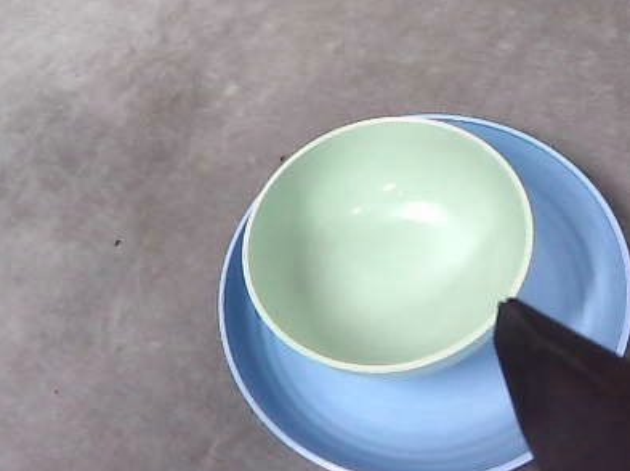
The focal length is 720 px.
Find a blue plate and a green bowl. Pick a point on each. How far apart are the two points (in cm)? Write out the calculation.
Blue plate: pixel (438, 428), depth ≈ 33.2 cm
Green bowl: pixel (388, 236), depth ≈ 39.8 cm
Gap in the image plane ≈ 8.0 cm
Depth gap = 39.8 − 33.2 = 6.6 cm
Straight-line distance = √(gap in the image plane² + depth gap²) = √(8.0² + 6.6²) = 10.4 cm
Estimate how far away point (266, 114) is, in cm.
49.1
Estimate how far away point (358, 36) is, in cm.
50.3
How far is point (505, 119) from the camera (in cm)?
42.1
